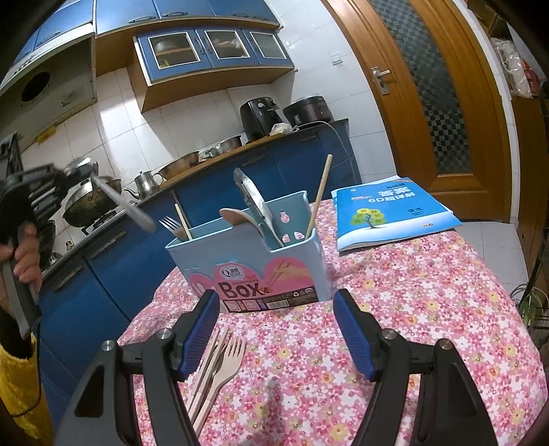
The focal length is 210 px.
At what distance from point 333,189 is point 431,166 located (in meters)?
0.66

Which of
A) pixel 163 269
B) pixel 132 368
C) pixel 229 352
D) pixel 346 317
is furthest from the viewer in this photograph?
pixel 163 269

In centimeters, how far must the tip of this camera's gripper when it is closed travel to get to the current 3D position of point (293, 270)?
8.9

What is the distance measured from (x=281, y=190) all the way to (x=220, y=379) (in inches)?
34.44

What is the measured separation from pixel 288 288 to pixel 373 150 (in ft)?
4.65

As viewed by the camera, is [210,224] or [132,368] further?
[210,224]

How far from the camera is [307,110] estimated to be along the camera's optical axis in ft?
3.87

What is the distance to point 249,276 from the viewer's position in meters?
0.23

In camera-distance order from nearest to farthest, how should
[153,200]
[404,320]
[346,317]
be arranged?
1. [346,317]
2. [404,320]
3. [153,200]

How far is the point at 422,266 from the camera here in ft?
0.66

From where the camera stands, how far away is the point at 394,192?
1.273 feet

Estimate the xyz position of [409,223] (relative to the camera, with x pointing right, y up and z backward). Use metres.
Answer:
(0.198, 0.022, -0.266)

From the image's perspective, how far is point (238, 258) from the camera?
0.723ft

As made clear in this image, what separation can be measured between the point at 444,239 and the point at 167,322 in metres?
0.43

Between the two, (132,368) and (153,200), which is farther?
(153,200)

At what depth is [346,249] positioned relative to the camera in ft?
0.95

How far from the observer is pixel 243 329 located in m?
0.23

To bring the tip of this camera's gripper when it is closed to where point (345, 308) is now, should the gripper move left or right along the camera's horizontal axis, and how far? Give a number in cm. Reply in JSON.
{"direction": "right", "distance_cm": 3.3}

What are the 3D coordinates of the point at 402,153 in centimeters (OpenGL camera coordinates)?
(77.3, 52.0, -103.6)

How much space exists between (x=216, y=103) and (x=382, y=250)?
1442 mm

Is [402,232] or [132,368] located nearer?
[132,368]

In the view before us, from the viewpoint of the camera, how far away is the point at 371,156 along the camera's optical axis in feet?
4.29

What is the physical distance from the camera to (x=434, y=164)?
0.94 meters

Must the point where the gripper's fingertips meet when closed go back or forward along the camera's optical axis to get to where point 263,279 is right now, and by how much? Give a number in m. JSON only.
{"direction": "forward", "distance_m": 0.096}

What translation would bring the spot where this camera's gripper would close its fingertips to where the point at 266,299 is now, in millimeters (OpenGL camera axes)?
(-11, -34, -110)

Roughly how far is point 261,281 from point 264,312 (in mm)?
46

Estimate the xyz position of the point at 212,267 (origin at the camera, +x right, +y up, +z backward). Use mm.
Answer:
(-73, -34, -237)
